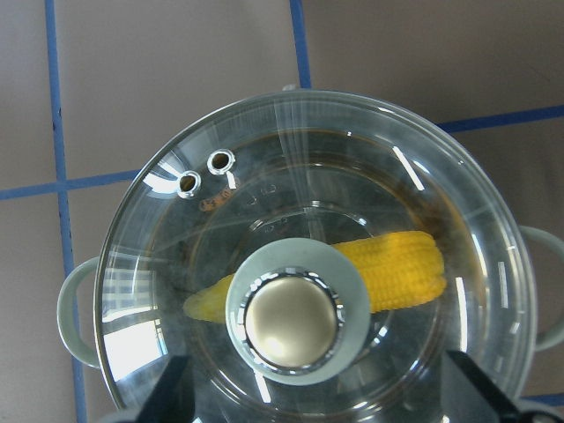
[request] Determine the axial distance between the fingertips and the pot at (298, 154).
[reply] 11.2 cm or so.
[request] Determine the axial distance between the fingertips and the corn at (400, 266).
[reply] 9.2 cm or so.
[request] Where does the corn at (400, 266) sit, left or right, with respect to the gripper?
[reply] From what I can see, right.
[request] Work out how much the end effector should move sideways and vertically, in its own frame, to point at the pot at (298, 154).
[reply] Move the gripper 0.3 cm to the left and 8.6 cm up.
